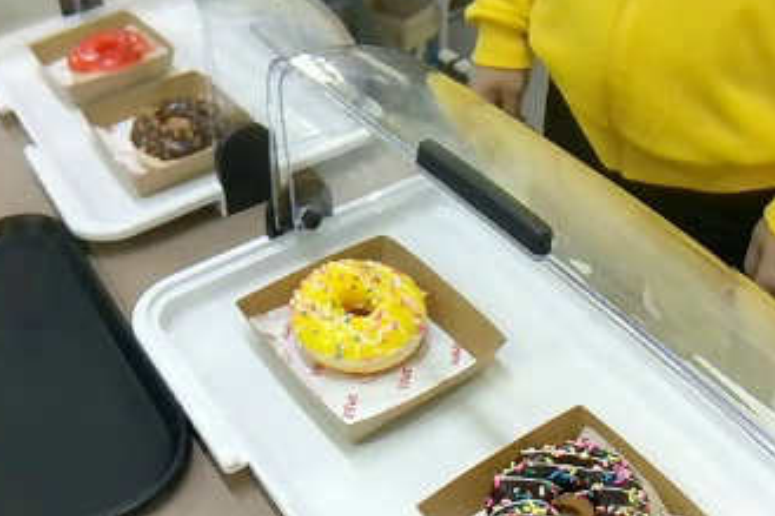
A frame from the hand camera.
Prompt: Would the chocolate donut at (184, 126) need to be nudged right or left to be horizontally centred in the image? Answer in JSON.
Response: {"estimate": "right"}

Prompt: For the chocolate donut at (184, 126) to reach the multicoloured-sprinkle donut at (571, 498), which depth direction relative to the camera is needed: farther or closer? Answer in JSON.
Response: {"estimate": "closer"}

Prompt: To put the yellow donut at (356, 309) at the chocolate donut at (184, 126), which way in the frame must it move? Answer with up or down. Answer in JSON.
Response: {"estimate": "up"}

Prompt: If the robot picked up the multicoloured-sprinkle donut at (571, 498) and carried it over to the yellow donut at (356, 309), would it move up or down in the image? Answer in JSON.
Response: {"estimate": "up"}

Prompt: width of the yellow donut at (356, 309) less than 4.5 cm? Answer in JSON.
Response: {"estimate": false}

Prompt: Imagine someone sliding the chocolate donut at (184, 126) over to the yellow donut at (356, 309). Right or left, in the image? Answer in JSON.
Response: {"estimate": "right"}

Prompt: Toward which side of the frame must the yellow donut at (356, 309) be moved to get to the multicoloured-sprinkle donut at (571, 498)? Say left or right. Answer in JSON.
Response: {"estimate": "right"}

